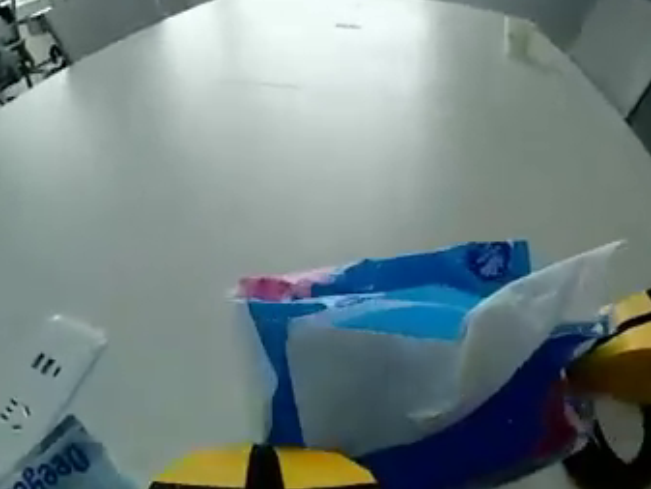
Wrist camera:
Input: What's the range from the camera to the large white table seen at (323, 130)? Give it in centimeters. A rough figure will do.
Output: Close to 44 cm.
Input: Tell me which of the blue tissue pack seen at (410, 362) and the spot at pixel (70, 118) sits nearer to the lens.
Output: It looks like the blue tissue pack seen at (410, 362) is nearer.
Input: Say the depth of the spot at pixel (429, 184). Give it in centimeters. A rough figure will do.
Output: Close to 37 cm.
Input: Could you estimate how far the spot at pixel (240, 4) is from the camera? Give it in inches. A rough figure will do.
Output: Approximately 41 in.
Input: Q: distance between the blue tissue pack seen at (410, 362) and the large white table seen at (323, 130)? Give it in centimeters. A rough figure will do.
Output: Just about 37 cm.
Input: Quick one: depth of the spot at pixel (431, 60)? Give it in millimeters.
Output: 628 mm, roughly.
